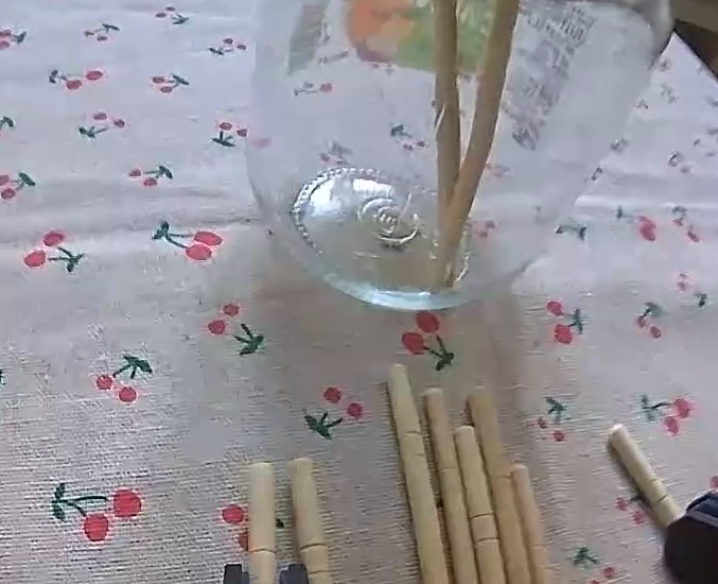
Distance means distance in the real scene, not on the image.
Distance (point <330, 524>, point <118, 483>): 4.6 cm
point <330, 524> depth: 13.3 cm
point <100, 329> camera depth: 14.8 cm
